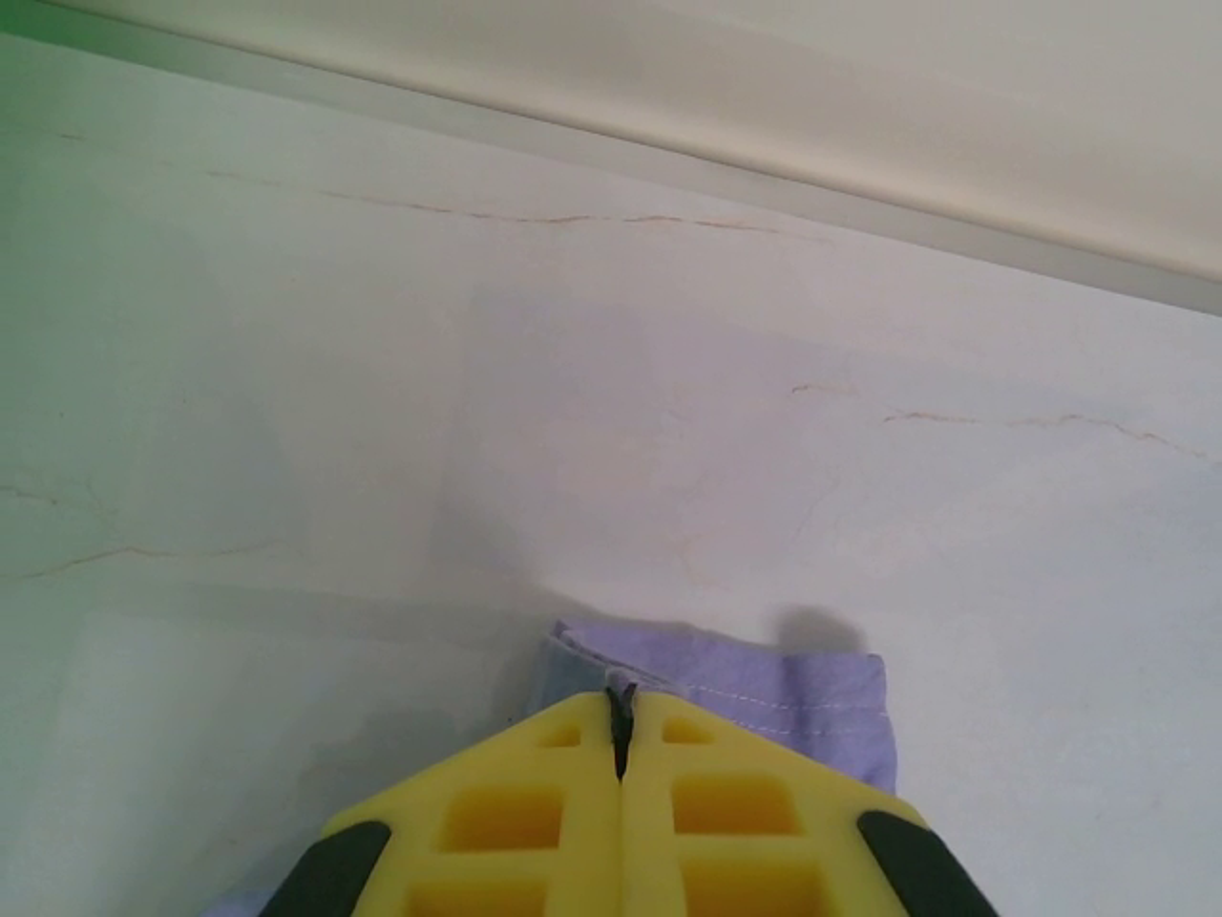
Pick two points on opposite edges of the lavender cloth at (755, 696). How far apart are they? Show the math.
Actual span ≈ 9.4 cm
Opposite edges: (542, 650), (891, 726)
Apparent span = sqrt((891 - 542)^2 + (726 - 650)^2) = 357 px
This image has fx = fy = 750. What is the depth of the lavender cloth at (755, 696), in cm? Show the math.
Depth = focal length * actual span / apparent span = 750 * 9.4 / 357 = 19.7 cm
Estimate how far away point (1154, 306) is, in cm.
29.3
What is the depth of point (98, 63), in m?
0.207
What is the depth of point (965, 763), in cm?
20.2
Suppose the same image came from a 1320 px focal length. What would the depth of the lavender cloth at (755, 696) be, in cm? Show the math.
Depth = focal length * actual span / apparent span = 1320 * 9.4 / 357 = 34.8 cm
